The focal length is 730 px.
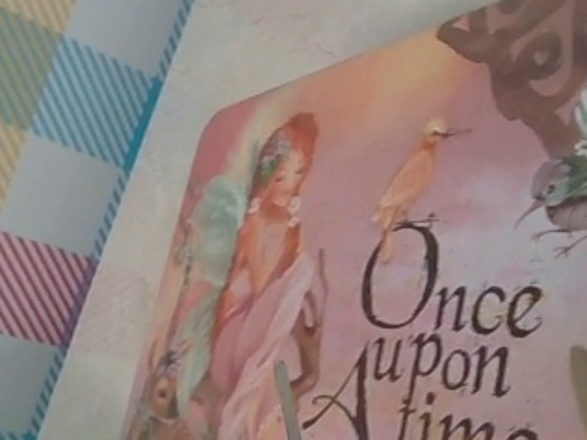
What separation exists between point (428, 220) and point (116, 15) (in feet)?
1.791

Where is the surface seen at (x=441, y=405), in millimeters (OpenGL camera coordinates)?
(32, -40, -153)

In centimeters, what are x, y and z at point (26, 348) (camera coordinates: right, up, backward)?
(-23.9, -11.6, -65.4)

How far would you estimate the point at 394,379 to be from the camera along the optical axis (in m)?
0.167

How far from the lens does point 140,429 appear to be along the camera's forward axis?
261 millimetres

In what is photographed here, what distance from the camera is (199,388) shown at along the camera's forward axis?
0.235 meters

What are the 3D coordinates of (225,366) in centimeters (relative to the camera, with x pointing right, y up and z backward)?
(-2.1, -4.6, -22.7)

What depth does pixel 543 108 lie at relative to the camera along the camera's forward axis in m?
0.157

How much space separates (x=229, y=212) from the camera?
0.256 metres

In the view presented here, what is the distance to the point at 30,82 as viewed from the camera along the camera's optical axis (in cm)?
62.6

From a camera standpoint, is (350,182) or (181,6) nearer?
(350,182)

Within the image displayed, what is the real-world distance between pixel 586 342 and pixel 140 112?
0.592 m

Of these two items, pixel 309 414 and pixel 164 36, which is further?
pixel 164 36

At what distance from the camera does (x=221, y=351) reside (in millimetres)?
232

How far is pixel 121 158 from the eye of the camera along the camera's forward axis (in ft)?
2.216

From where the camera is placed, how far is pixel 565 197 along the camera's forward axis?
145 mm

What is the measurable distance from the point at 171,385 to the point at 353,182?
0.332 ft

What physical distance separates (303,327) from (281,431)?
0.095ft

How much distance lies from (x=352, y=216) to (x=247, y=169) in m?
0.065

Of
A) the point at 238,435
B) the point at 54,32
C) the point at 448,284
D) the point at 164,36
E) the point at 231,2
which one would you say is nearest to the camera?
the point at 448,284

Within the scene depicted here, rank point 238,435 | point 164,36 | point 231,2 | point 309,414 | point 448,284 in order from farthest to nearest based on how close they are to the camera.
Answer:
point 164,36 > point 231,2 > point 238,435 > point 309,414 > point 448,284

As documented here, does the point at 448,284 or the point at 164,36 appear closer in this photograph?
the point at 448,284
